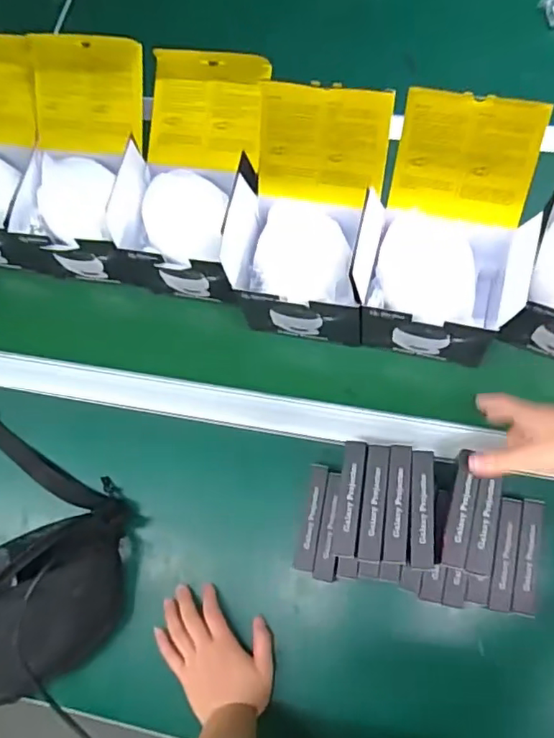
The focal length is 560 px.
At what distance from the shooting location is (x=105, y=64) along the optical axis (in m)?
0.66

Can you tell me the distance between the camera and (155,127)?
0.68m

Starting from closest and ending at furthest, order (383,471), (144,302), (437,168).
(383,471) < (437,168) < (144,302)

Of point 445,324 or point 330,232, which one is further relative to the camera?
point 330,232

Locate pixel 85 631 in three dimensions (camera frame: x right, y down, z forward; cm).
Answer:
(-21.6, 29.7, 63.6)

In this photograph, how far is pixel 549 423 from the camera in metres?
0.49

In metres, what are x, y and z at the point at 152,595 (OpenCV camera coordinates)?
(-0.149, 0.273, 0.675)

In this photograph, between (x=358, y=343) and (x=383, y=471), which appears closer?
(x=383, y=471)

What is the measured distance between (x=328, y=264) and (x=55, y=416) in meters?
0.43

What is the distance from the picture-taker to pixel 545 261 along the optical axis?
0.60m

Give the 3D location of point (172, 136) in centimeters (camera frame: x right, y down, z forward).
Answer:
(-12.5, -27.8, 68.5)

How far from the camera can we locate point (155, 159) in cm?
69.5

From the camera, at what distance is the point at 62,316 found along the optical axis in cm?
92.2

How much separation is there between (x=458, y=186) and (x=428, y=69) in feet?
1.00

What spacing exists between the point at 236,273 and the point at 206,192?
13.3 cm

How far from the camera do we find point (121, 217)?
0.67 m

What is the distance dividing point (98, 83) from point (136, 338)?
41.3cm

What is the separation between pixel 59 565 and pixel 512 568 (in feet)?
1.58

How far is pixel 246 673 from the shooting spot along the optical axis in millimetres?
585

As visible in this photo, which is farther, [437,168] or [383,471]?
[437,168]

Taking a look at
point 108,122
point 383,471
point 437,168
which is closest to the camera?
point 383,471

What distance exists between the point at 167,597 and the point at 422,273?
0.48 meters

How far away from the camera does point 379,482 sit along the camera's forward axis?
0.55 meters
